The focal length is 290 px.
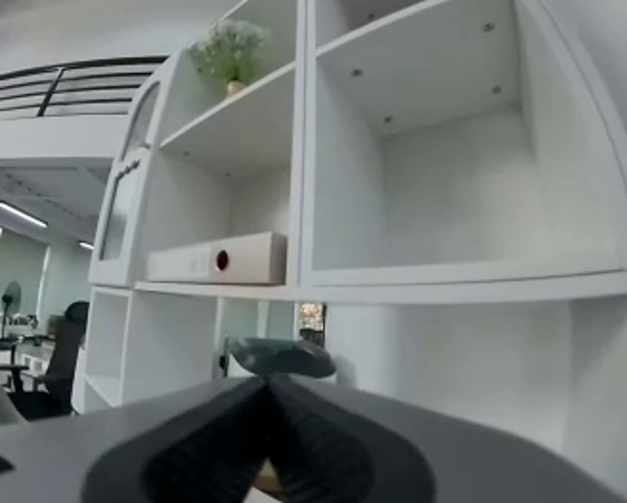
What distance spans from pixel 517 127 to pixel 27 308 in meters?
7.650

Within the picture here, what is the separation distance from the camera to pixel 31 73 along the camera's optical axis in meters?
1.980

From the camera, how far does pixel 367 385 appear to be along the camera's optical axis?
122.3cm

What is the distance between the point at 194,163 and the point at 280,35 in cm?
37.8

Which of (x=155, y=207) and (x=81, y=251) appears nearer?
(x=155, y=207)

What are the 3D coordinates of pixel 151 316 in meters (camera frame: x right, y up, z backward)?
(-0.326, -0.139, -0.528)

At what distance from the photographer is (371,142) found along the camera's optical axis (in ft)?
1.576

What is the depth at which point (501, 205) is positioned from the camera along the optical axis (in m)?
0.409

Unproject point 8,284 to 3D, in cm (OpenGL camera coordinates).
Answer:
(-622.8, -83.6, -402.3)

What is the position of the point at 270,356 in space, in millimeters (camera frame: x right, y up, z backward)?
(-185, -475, -1252)

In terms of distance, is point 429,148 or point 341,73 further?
point 429,148

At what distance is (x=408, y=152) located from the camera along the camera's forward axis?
0.502 m

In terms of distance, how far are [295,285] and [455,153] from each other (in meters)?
0.364

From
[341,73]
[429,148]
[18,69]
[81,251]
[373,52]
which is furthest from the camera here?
[81,251]

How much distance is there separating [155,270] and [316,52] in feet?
1.421

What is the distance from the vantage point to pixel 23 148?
1.738 m

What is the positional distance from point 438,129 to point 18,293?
7.455 metres

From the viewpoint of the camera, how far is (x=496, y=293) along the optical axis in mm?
200

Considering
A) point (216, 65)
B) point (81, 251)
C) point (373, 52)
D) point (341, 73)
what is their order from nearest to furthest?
point (373, 52) < point (341, 73) < point (216, 65) < point (81, 251)

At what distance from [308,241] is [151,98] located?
719 millimetres

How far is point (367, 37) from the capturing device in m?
0.308

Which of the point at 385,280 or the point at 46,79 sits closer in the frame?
the point at 385,280

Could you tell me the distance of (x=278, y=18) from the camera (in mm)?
532
